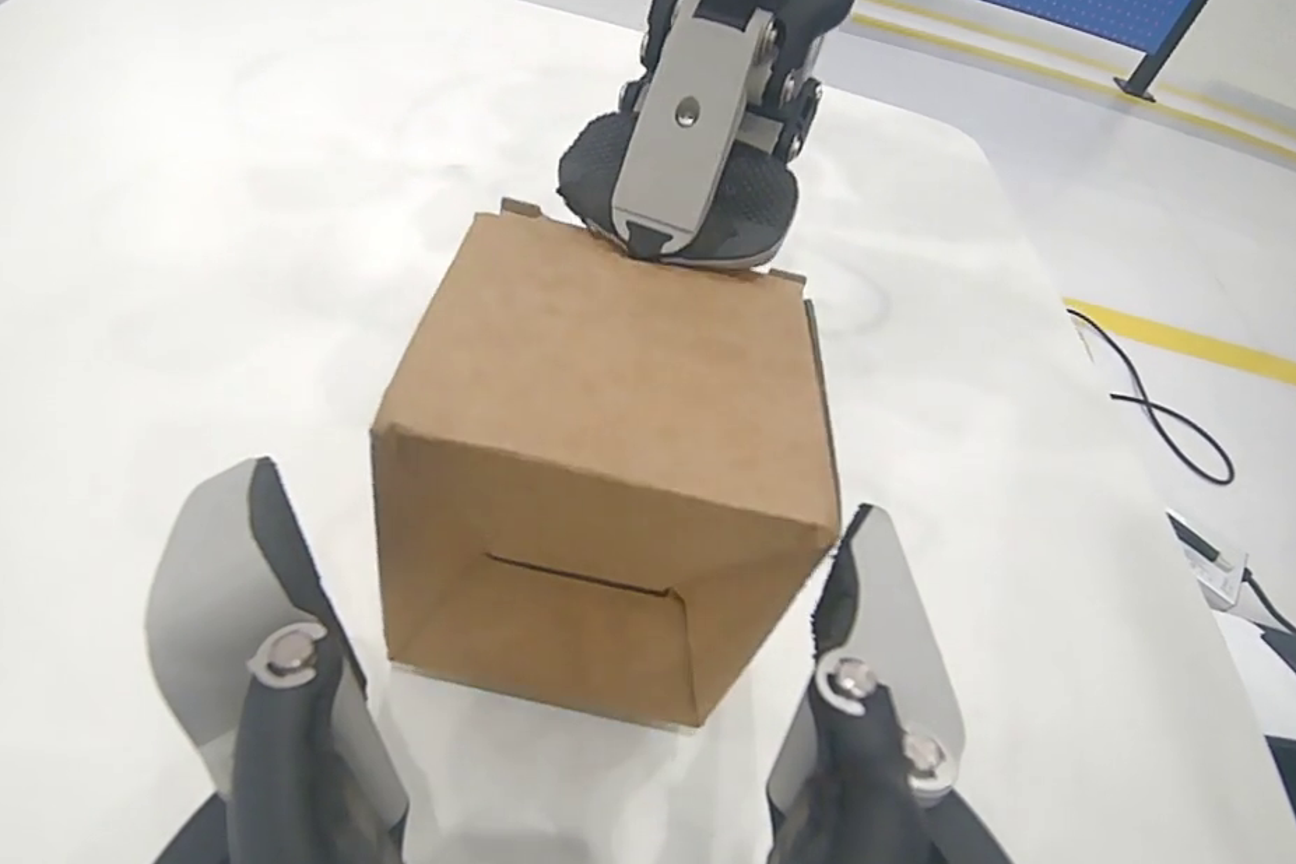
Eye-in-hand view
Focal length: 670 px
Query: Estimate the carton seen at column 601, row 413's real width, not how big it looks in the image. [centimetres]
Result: 7.8 centimetres
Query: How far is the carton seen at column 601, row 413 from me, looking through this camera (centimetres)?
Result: 11.6 centimetres
